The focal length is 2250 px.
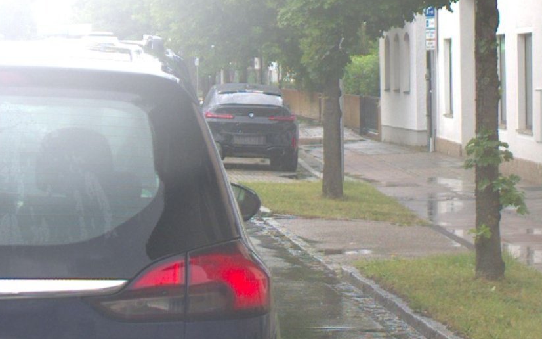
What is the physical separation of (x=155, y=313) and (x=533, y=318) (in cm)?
928

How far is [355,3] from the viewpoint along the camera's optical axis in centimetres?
2785

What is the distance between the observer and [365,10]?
28327 millimetres

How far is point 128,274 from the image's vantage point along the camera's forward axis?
5178 millimetres

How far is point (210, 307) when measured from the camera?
17.4ft

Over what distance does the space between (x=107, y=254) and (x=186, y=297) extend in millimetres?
212

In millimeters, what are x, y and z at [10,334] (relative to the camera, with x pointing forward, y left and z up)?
(5143, 596, -374)

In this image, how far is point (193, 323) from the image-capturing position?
17.3 ft

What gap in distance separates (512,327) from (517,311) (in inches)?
27.2

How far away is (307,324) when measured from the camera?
5.40 m

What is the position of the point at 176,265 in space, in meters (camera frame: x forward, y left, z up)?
(5.25, 0.22, -0.22)

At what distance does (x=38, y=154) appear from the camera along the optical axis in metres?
5.24

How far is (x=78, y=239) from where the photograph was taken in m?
5.13

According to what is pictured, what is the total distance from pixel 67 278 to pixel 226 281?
1.40ft

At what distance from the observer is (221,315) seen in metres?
5.26

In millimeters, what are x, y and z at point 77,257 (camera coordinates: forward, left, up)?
(5175, 447, -203)
